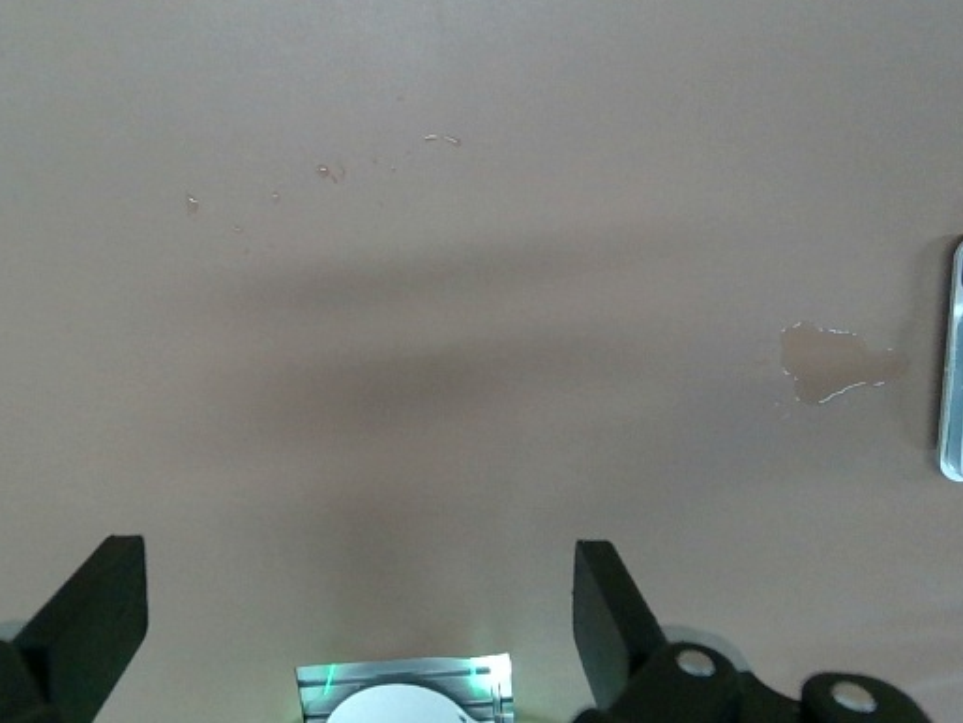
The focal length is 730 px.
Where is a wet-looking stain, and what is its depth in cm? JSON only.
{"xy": [829, 362], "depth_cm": 57.0}
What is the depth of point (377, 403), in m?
0.587
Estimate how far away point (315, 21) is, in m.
0.512
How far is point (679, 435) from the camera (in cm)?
58.9
